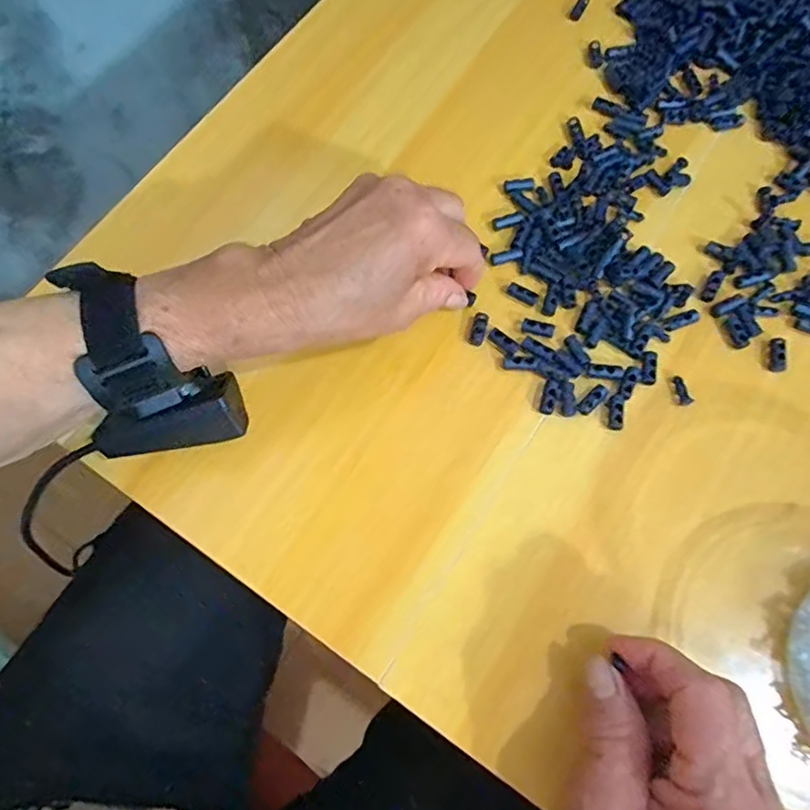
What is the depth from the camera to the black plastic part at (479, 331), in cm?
32.6
